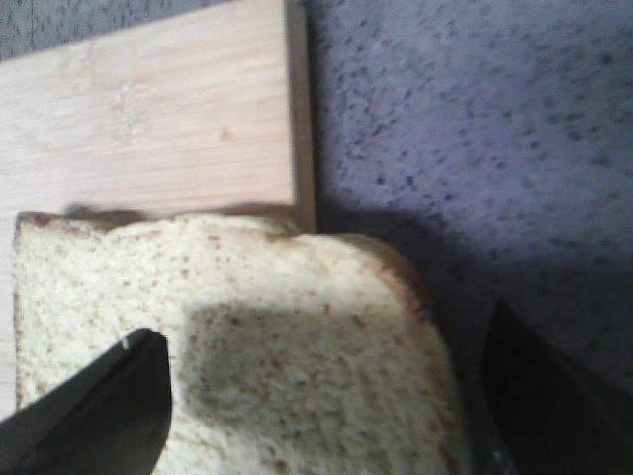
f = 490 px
[INFO] gripper tip distance to the bread at (311, 366): 0.012 meters
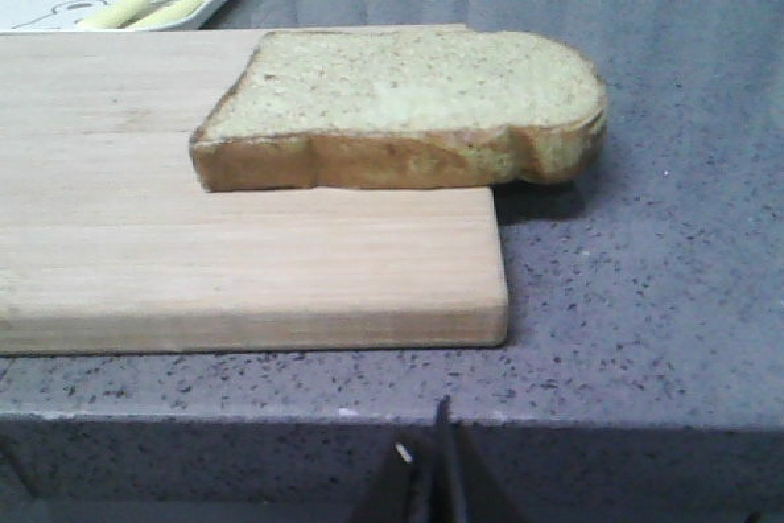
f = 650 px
[INFO] gripper tip distance to the bread at (420, 108): 0.150 meters
